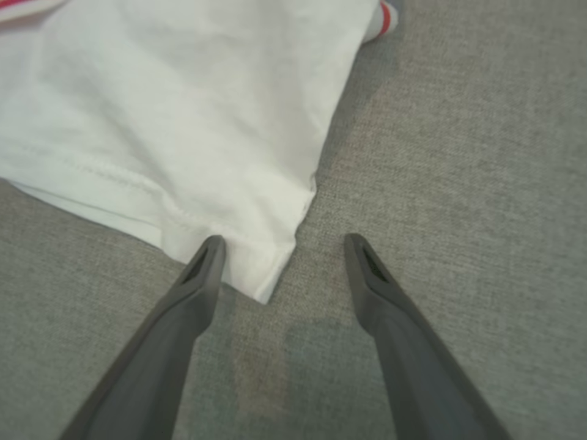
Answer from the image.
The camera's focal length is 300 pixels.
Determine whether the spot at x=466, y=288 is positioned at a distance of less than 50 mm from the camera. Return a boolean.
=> false
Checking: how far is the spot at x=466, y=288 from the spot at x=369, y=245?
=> 34 mm
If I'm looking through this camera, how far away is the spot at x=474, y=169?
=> 109 mm
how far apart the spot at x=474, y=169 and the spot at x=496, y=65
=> 45 mm
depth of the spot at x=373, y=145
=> 114 mm
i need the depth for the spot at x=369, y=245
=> 101 mm
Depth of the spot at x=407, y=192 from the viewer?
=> 109 mm
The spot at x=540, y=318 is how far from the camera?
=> 99 mm
